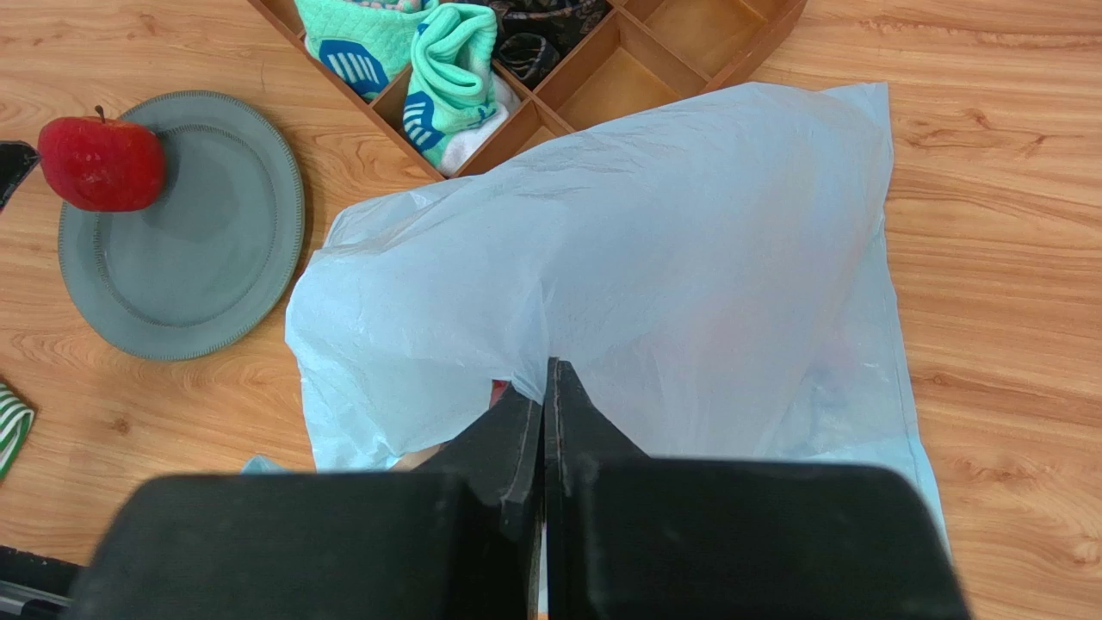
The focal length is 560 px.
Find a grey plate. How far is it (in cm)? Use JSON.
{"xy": [177, 268], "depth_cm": 45.2}
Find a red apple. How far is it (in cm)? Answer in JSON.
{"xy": [101, 151], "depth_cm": 39.8}
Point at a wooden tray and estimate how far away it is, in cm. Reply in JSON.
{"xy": [667, 50], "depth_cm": 37.1}
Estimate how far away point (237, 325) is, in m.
0.43
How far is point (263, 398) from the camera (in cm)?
44.1
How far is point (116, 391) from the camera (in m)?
0.46
